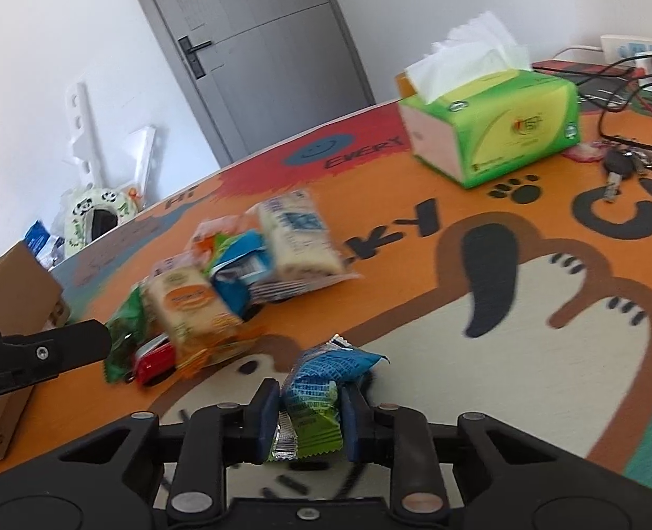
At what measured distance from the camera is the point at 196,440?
7.4 cm

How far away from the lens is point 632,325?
0.460 ft

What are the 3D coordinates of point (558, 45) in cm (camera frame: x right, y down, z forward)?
(48.0, -46.3, 61.3)

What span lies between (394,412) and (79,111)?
2.085m

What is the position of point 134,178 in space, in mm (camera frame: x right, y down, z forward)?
(-954, -453, 1783)

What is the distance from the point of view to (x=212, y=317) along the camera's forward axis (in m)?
0.200

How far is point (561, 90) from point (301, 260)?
0.811ft

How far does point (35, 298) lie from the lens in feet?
0.992

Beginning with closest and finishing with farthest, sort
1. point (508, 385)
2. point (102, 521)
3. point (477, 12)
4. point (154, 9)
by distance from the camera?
point (102, 521)
point (508, 385)
point (477, 12)
point (154, 9)

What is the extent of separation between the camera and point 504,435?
0.077 meters

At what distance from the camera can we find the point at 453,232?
24.7 centimetres

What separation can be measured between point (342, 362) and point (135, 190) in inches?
71.48

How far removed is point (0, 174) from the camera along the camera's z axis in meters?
1.583

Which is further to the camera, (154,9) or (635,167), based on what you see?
(154,9)

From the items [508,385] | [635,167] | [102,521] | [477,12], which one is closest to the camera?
[102,521]

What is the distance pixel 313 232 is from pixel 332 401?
0.151m

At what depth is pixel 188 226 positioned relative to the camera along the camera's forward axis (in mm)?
439

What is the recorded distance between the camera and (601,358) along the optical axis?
136 millimetres

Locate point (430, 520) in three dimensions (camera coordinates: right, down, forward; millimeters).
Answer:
(17, 39, 50)

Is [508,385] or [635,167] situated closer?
[508,385]

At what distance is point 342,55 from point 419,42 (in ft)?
2.434

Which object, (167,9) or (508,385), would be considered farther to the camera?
(167,9)

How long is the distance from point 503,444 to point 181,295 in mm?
193
